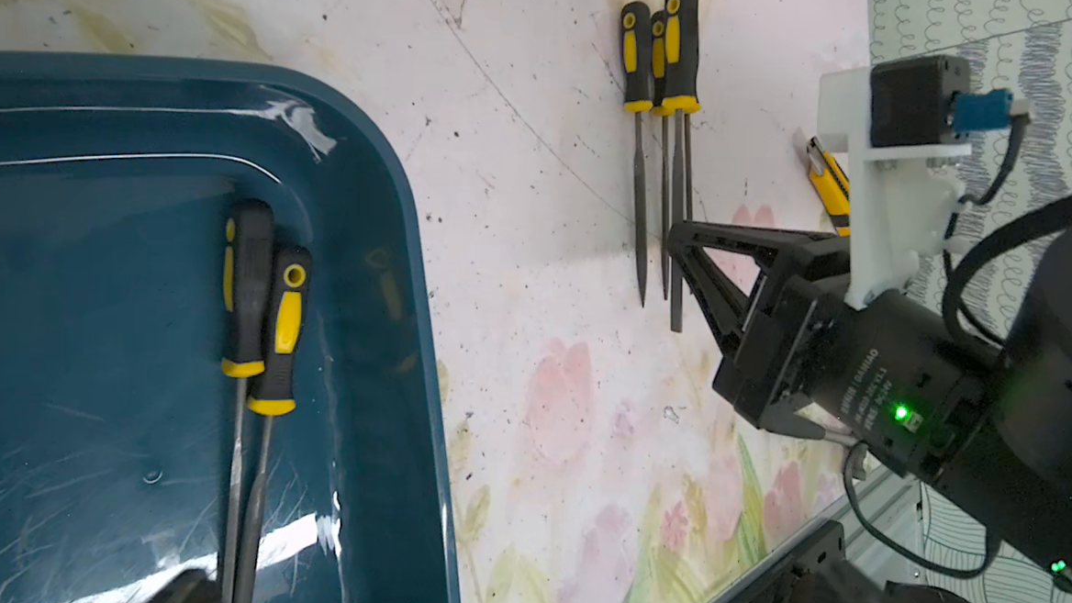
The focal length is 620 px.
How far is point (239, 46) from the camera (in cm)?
24.4
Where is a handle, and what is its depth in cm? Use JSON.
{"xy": [274, 398], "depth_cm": 23.8}
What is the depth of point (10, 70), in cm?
14.9
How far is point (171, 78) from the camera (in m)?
0.172
